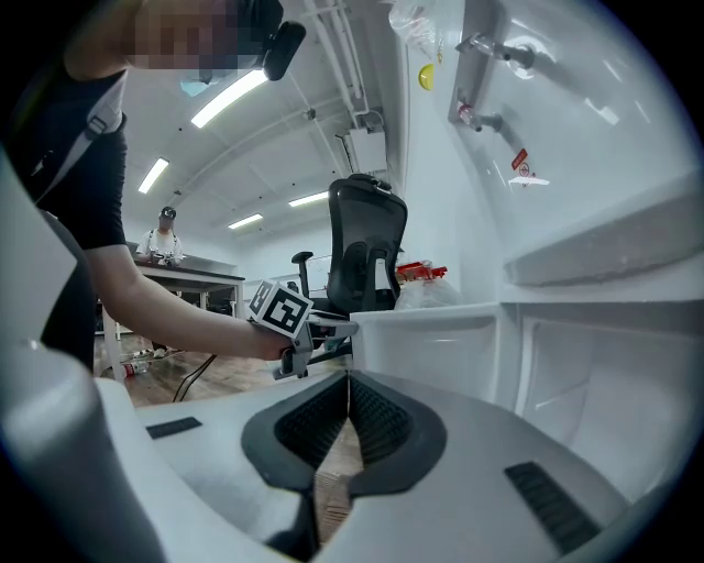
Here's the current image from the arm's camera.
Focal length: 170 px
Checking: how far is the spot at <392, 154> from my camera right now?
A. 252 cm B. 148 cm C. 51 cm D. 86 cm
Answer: A
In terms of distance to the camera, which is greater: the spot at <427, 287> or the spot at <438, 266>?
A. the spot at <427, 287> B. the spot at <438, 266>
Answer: B
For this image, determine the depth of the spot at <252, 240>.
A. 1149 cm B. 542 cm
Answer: B
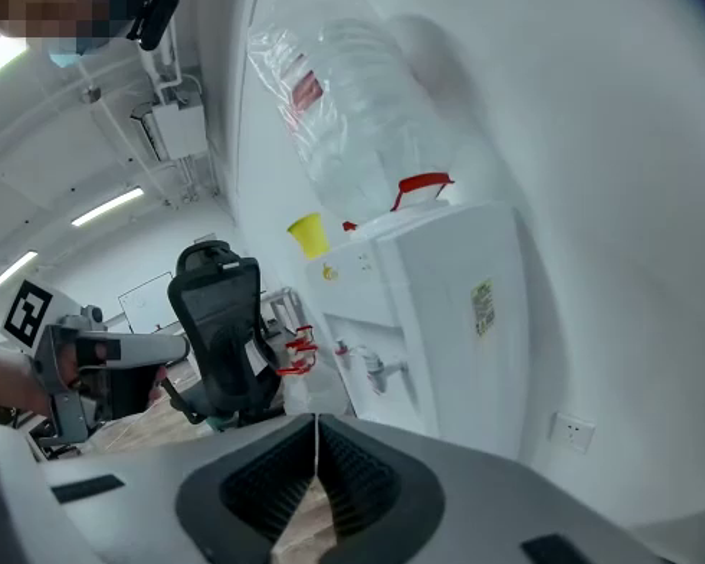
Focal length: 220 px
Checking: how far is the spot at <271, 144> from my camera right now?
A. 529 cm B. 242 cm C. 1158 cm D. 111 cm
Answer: D
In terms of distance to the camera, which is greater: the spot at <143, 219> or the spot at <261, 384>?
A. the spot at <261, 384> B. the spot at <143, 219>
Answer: B
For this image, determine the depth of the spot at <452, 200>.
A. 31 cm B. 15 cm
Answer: A
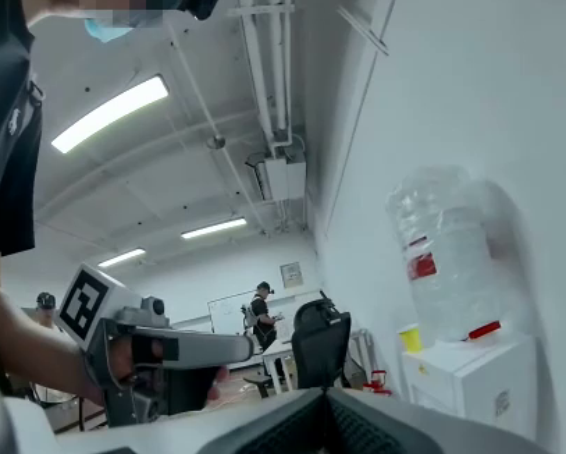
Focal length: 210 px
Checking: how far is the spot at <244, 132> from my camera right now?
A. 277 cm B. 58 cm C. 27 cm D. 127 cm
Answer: A
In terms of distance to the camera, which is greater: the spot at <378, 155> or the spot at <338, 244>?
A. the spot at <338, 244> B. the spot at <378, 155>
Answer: A
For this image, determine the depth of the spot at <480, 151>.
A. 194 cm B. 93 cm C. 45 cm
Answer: C
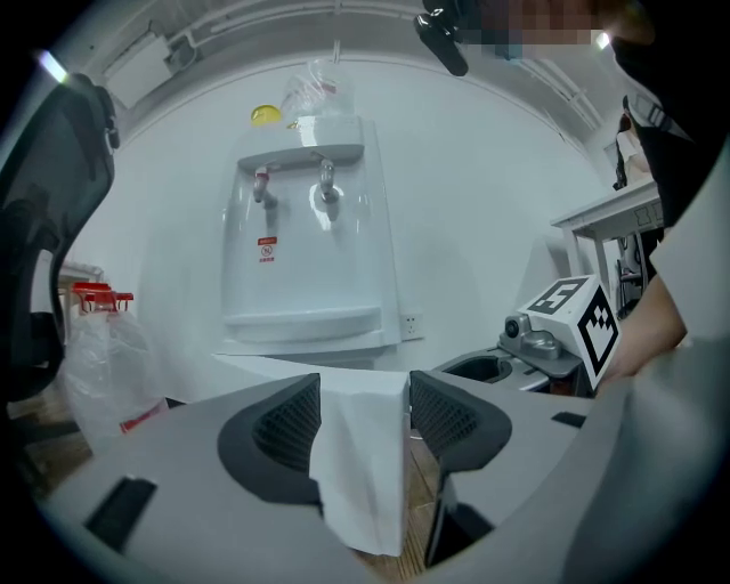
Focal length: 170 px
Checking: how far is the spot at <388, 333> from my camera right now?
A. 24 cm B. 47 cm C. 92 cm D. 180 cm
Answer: A
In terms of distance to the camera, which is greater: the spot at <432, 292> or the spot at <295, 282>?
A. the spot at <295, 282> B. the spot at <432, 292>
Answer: B
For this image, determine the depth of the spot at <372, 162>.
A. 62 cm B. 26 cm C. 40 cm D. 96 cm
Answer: B
